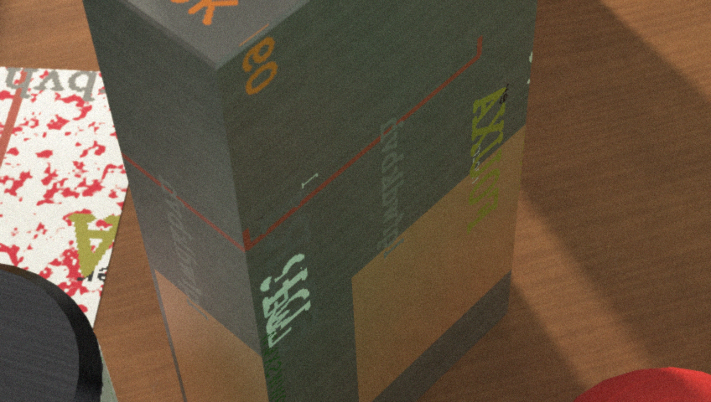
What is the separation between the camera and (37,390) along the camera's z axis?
28.4cm

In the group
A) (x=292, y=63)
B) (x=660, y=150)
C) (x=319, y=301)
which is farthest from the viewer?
(x=660, y=150)

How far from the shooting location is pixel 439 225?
36.2 centimetres

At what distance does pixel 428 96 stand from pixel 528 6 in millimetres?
35

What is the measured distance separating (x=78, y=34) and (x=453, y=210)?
212 mm

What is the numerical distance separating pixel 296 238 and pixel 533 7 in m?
0.081

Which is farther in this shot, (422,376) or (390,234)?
(422,376)

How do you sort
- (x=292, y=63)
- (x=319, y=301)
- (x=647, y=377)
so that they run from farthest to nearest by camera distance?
(x=647, y=377) → (x=319, y=301) → (x=292, y=63)

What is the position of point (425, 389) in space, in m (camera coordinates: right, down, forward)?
(0.021, 0.056, 0.420)

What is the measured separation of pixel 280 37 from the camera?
26.0 centimetres

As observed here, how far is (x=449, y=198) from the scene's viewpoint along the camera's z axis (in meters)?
0.357

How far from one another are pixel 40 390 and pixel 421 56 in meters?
0.106

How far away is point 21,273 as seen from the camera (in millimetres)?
304

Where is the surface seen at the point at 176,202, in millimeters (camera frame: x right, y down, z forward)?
(-39, 0, 304)

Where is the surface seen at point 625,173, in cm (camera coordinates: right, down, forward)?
(9.0, -0.9, 47.1)

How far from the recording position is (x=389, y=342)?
0.379 meters

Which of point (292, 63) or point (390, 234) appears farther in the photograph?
point (390, 234)

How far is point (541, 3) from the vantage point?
52.2 cm

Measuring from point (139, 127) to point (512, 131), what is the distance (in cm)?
11.1

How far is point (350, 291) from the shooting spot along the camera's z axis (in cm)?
34.3

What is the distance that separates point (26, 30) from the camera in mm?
522

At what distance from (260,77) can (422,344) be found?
0.505ft
